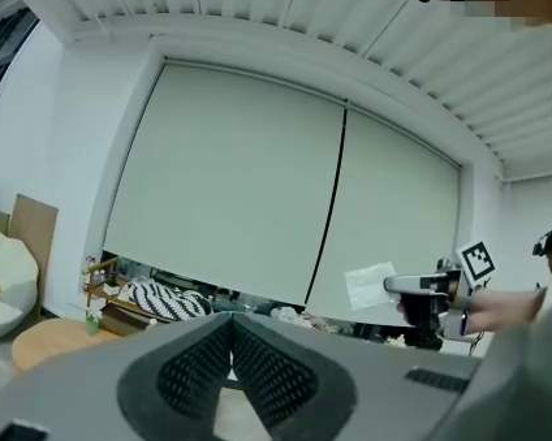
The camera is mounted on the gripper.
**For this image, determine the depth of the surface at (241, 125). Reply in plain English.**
The surface at (241, 125) lies at roughly 151.5 centimetres from the camera.

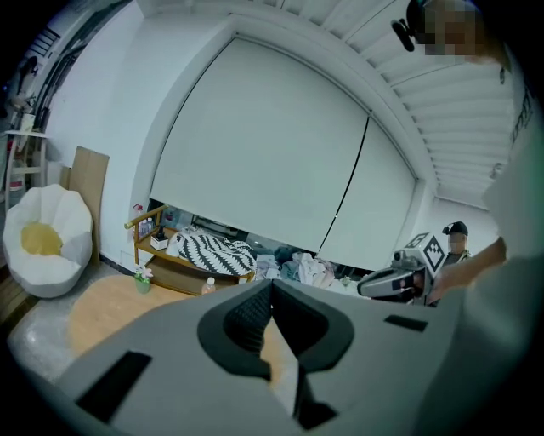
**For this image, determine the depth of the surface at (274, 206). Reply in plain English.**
The surface at (274, 206) lies at roughly 113.7 centimetres from the camera.

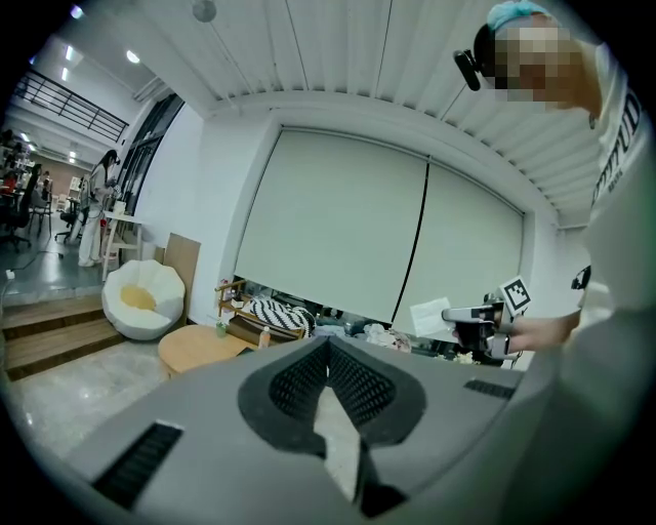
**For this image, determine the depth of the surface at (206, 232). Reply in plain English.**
The surface at (206, 232) lies at roughly 137.4 centimetres from the camera.

